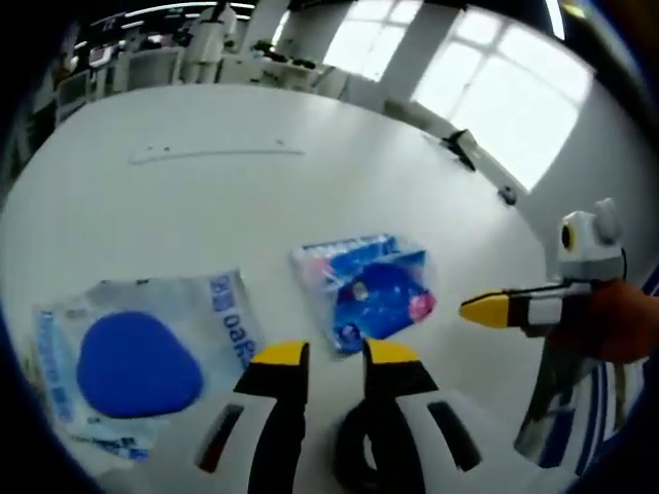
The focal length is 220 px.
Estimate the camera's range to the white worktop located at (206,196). 20.9 centimeters
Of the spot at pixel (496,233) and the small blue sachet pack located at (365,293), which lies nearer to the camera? the small blue sachet pack located at (365,293)
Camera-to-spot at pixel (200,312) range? 12.5 centimeters
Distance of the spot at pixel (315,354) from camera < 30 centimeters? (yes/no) yes
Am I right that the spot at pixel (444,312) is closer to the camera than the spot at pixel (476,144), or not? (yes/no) yes
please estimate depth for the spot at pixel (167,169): 21.0 centimeters
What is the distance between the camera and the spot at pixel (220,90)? 50.5 centimeters
